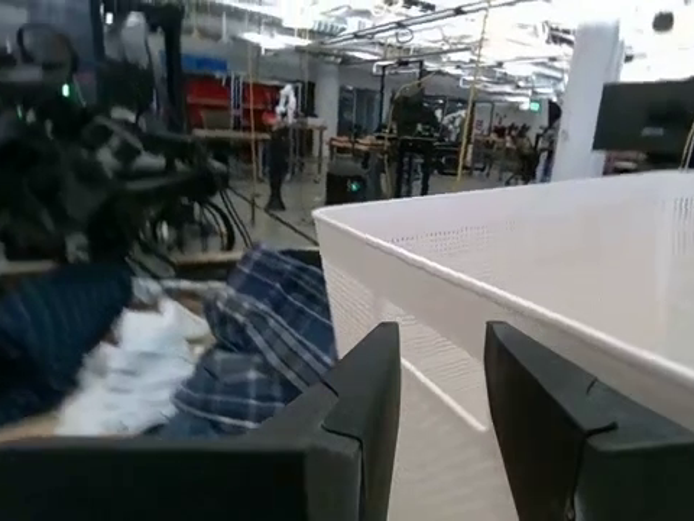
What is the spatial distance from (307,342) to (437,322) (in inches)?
7.88

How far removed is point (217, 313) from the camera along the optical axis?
39.4cm

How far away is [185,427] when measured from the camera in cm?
35.9

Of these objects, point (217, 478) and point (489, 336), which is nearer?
point (217, 478)

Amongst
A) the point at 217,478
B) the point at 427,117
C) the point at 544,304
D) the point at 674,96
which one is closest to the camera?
the point at 217,478

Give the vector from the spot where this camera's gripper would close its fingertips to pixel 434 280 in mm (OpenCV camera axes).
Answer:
(8, -13, 47)

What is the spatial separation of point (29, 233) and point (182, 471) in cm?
64.6

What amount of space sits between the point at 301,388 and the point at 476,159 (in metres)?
5.808

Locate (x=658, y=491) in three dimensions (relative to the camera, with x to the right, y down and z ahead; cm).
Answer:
(3.0, 2.2, 4.1)

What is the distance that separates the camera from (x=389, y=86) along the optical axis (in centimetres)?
572.1

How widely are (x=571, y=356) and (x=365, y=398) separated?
0.195 feet

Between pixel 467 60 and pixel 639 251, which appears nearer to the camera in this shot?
pixel 639 251

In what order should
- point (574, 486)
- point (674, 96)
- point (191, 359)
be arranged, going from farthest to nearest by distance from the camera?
point (674, 96)
point (191, 359)
point (574, 486)

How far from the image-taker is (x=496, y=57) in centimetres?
539.5

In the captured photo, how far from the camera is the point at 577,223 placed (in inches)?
14.47

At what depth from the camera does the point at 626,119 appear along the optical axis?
2854mm

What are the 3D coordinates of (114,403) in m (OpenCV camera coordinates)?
(-0.198, 0.123, 0.421)

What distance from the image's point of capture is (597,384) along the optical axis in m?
0.068

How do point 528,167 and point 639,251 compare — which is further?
point 528,167

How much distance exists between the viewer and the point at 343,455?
52mm

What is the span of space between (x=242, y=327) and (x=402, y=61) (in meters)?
5.872

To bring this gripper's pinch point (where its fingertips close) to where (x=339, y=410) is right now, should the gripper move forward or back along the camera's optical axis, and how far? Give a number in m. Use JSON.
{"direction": "back", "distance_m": 0.042}

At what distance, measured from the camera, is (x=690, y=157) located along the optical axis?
2485 millimetres

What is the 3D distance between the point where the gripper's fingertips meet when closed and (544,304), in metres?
0.294

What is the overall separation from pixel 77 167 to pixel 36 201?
0.057 m

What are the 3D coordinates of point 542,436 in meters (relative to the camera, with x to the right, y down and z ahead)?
(0.030, 0.027, 0.068)

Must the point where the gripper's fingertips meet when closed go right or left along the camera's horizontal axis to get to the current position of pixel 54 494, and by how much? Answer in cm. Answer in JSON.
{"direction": "left", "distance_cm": 4.4}
